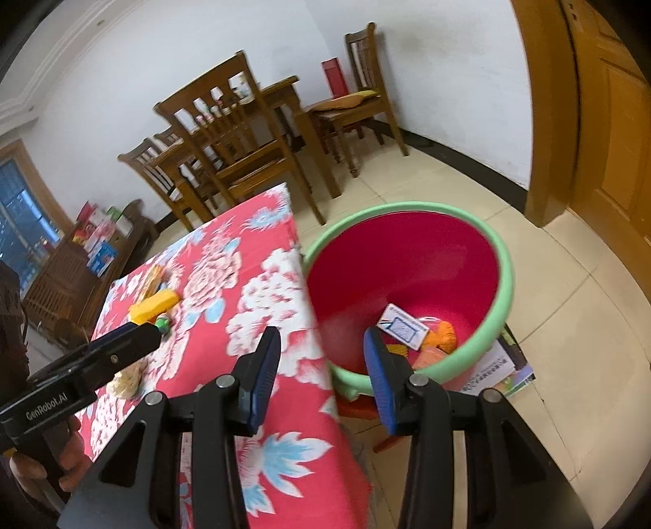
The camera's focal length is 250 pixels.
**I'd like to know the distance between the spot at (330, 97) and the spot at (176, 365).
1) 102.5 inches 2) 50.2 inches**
1

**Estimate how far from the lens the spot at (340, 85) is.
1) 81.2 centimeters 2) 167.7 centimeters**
2

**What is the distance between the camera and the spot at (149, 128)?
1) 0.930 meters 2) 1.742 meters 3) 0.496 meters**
2

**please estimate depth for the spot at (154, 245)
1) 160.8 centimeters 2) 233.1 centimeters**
2

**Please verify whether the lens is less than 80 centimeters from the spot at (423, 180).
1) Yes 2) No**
2

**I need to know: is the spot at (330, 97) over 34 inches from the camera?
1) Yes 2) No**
1

